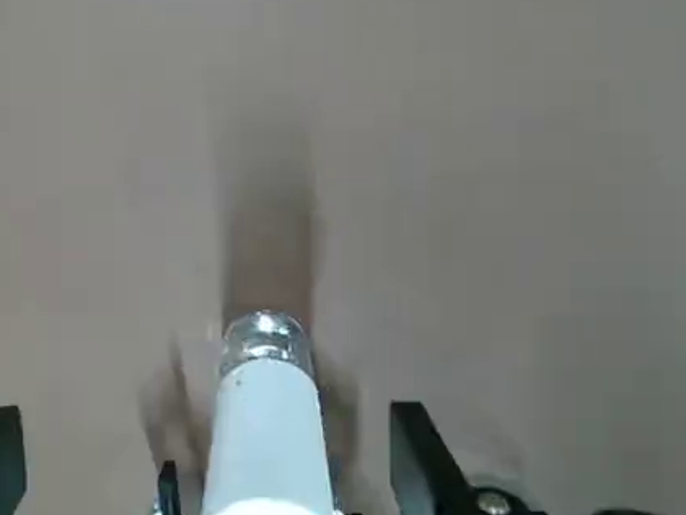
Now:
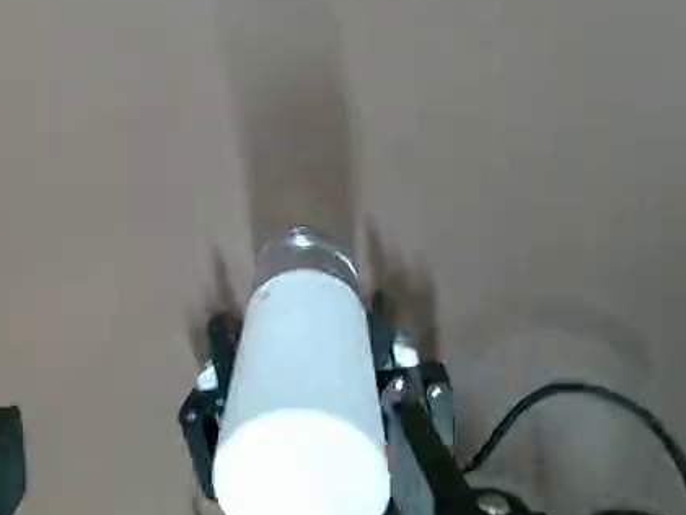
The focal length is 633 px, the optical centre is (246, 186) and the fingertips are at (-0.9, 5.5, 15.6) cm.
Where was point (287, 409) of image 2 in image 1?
[262, 499]
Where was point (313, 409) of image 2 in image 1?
[284, 500]
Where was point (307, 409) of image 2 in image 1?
[278, 500]
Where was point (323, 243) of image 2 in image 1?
[288, 331]
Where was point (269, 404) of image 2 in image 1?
[246, 492]
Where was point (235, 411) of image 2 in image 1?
[215, 497]
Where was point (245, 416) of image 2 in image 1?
[224, 502]
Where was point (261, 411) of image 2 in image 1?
[239, 498]
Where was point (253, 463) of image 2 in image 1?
out of view
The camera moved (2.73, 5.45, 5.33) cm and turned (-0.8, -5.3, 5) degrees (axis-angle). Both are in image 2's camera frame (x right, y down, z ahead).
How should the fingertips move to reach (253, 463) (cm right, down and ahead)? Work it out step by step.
In image 1: out of view, so can't triangulate
Depth ≈ 19.5 cm
Right of the camera = (x − centre x) × depth / focal length = (253 − 246) × 19.5 / 633 = 0.2 cm
Down from the camera = (y − centre y) × depth / focal length = (463 − 186) × 19.5 / 633 = 8.5 cm
Offset = (right, down, depth) − fingertips = (0.2, 8.5, 19.5) − (-0.9, 5.5, 15.6) = (1.1, 3.0, 3.9) cm
Would closing now pinch that exact spot? no
